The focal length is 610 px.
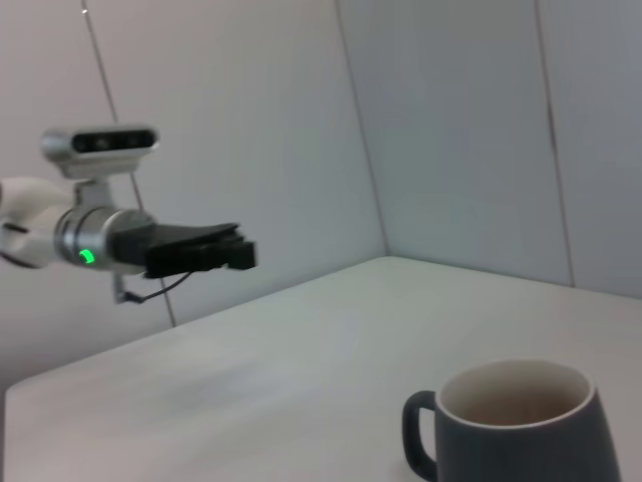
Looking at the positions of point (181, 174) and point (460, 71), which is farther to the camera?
point (181, 174)

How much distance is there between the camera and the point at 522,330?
0.62 m

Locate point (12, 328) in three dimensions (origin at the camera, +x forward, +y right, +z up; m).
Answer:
(0.807, -0.415, -0.114)

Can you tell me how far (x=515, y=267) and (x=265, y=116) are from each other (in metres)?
0.44

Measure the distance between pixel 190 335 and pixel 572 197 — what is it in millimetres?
516

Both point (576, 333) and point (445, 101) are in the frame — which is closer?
point (576, 333)

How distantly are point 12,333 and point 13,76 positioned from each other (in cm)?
33.5

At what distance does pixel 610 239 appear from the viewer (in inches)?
24.96

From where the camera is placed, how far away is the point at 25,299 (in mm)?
812

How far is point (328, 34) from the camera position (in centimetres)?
97.1

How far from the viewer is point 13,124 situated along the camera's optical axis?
2.621 feet

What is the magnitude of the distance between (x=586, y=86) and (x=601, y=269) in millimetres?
192

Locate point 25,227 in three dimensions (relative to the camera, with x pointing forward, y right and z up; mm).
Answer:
(572, -282, 14)

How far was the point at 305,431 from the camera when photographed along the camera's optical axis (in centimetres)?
50.7

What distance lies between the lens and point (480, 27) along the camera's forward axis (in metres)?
0.71

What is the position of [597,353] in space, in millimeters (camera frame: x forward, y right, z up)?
(534, 235, -97)

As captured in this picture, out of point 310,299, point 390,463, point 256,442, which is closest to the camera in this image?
point 390,463

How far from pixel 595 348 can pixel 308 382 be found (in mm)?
266

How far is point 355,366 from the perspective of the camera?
2.023ft

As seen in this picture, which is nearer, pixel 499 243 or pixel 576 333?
pixel 576 333

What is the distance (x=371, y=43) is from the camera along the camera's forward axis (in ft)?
3.00

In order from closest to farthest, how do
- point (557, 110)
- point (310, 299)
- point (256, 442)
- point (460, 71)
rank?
point (256, 442), point (557, 110), point (460, 71), point (310, 299)

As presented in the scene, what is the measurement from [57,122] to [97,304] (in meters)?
0.25
